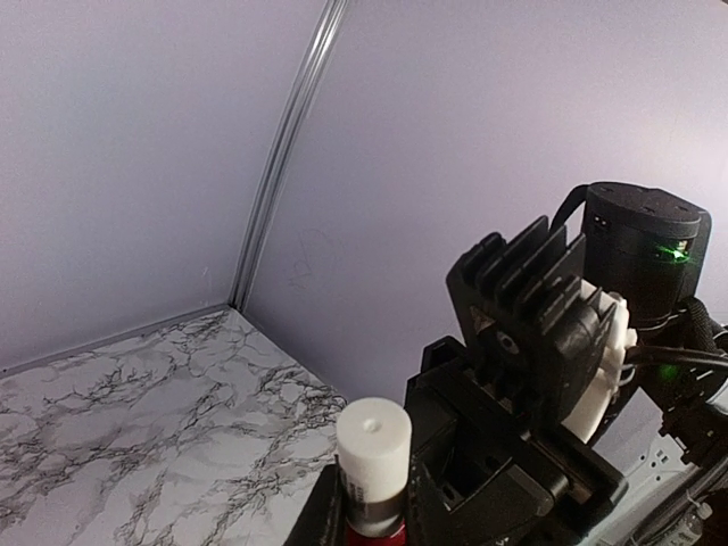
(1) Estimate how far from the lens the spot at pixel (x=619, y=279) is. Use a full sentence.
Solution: The distance between the camera and the spot at pixel (x=619, y=279) comes out to 14.1 centimeters.
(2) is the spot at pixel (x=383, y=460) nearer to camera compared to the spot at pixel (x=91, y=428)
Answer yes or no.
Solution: Yes
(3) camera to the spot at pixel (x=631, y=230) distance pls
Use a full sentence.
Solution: The camera is separated from the spot at pixel (x=631, y=230) by 13.2 centimeters.
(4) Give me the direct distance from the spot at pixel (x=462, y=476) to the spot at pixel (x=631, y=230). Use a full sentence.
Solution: Measured in 3D, the distance from the spot at pixel (x=462, y=476) to the spot at pixel (x=631, y=230) is 12.2 centimeters.
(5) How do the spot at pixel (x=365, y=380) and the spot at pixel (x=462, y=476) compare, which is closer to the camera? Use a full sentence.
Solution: Of the spot at pixel (x=462, y=476) and the spot at pixel (x=365, y=380), the one nearer the lens is the spot at pixel (x=462, y=476).
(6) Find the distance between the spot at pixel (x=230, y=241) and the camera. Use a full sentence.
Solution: The camera sees the spot at pixel (x=230, y=241) at a depth of 77.5 centimeters.
